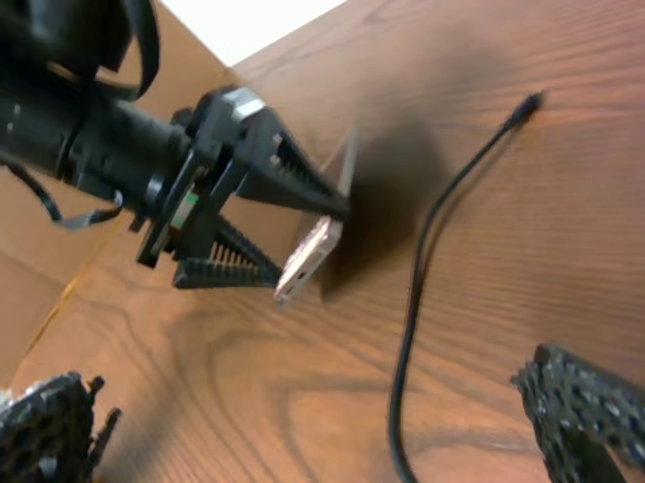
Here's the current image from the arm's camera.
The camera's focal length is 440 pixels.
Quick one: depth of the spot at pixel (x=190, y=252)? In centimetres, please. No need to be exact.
28 cm.
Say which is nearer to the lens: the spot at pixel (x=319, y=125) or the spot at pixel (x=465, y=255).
The spot at pixel (x=465, y=255).
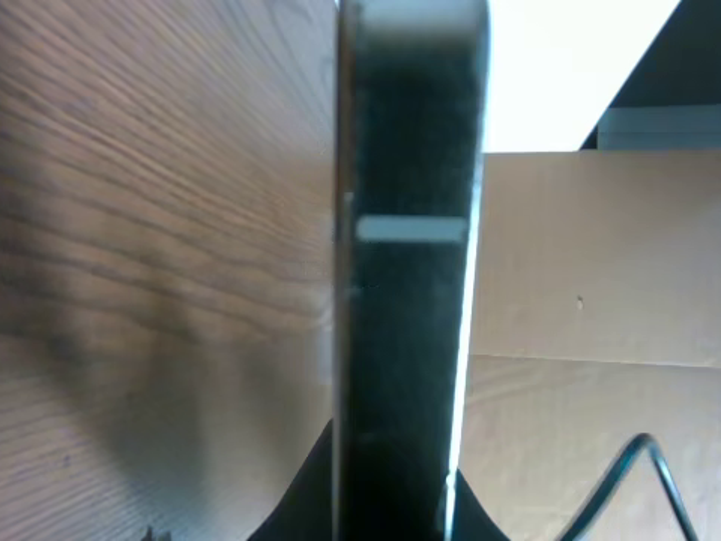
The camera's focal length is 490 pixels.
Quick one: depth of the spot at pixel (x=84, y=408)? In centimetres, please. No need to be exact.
20 cm.
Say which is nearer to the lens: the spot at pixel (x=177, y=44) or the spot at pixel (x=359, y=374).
The spot at pixel (x=359, y=374).
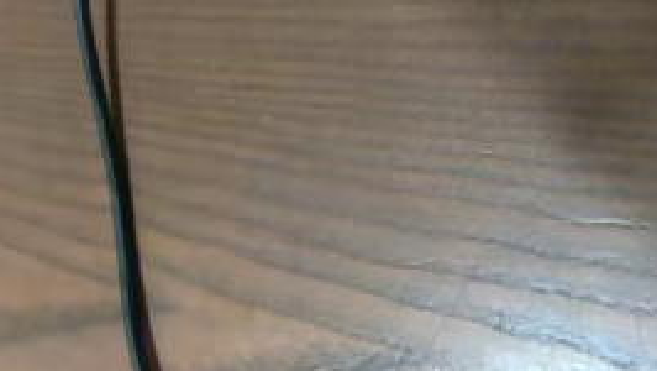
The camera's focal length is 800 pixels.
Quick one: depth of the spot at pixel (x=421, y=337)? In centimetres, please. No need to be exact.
19 cm.
